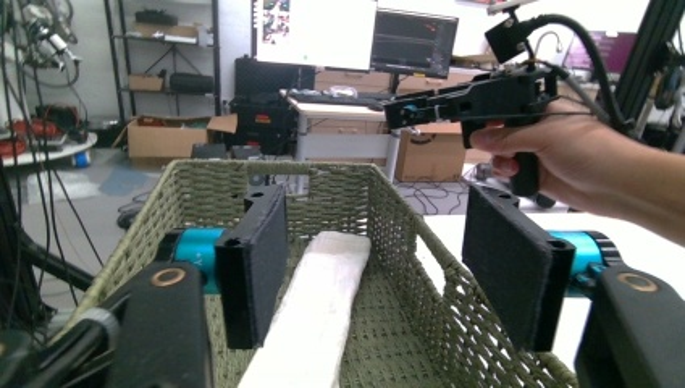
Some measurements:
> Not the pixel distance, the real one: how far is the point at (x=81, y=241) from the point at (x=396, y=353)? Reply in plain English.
The actual distance between the point at (x=81, y=241) and the point at (x=396, y=353) is close to 1.84 meters.
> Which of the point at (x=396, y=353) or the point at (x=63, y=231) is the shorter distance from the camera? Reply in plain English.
Of the point at (x=63, y=231) and the point at (x=396, y=353), the one nearer the lens is the point at (x=396, y=353).
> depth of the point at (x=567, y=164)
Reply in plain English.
In this image, the depth of the point at (x=567, y=164) is roughly 0.27 meters.
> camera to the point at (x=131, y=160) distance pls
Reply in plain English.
From the look of it, the point at (x=131, y=160) is 2.61 meters from the camera.
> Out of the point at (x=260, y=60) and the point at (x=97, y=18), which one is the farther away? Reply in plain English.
Between the point at (x=260, y=60) and the point at (x=97, y=18), the greater distance from the camera belongs to the point at (x=97, y=18).
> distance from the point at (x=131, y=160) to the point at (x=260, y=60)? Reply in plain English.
The vector from the point at (x=131, y=160) to the point at (x=260, y=60) has a length of 1.54 meters.
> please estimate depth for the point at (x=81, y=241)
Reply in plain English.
From the viewpoint of this photo, the point at (x=81, y=241) is 1.64 meters away.
